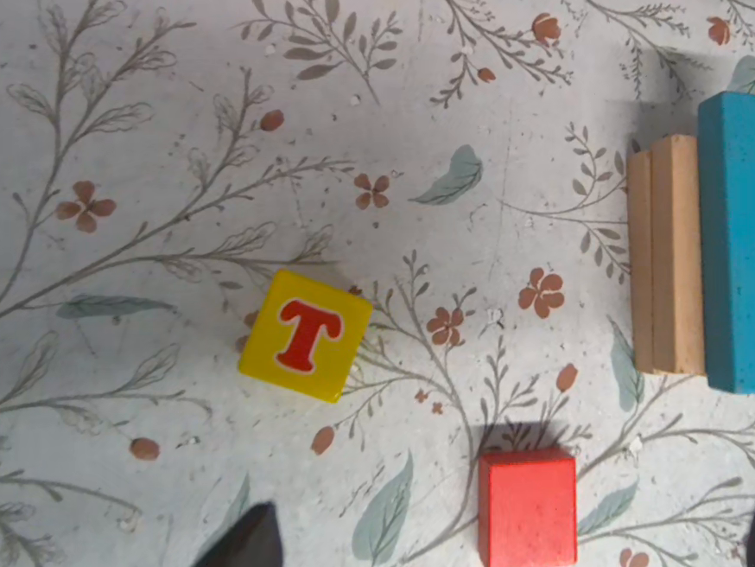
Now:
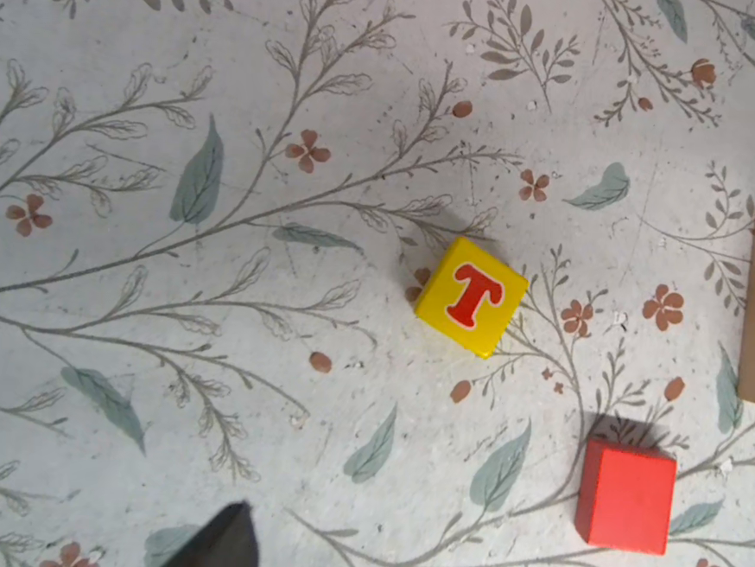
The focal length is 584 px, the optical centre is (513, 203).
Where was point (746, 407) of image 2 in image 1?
[646, 379]
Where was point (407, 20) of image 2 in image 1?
[186, 30]
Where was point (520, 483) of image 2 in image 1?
[410, 523]
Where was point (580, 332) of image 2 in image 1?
[452, 341]
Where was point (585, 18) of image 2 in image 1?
out of view
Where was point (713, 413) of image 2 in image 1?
[612, 393]
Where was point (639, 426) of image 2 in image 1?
[534, 427]
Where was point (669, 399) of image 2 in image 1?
[562, 390]
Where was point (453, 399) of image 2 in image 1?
[316, 451]
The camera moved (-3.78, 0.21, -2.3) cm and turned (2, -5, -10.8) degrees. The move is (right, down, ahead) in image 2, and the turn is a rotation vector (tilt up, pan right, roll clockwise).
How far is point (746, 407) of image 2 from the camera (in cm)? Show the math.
Same point in image 1: (646, 379)
Lens distortion: small, but non-square pixels can throw off triangulation
Depth ≈ 23.3 cm
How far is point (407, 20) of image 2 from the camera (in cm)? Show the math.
Same point in image 1: (186, 30)
Lens distortion: small, but non-square pixels can throw off triangulation
Depth ≈ 22.3 cm
